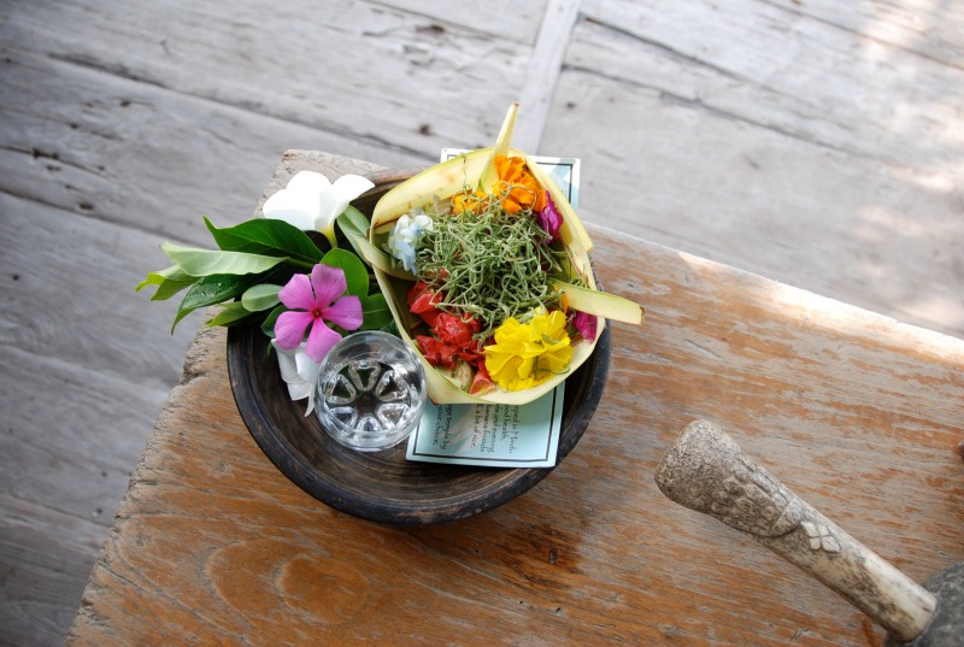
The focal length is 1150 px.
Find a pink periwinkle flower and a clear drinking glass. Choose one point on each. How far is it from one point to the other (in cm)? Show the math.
Pink periwinkle flower: at (316, 311), depth ~ 59.4 cm
Clear drinking glass: at (370, 390), depth ~ 65.2 cm
Difference in the image plane ~ 5.0 cm
Depth difference = 65.2 - 59.4 = 5.8 cm
Distance = sqrt(difference in the image plane**2 + depth difference**2) = sqrt(5.0**2 + 5.8**2) = 7.7 cm
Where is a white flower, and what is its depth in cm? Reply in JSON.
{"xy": [315, 201], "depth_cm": 61.4}
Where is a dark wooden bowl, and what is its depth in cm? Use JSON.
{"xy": [387, 468], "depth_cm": 63.4}
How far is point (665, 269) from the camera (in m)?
0.695
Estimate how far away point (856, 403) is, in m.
0.679
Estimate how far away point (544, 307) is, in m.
0.597
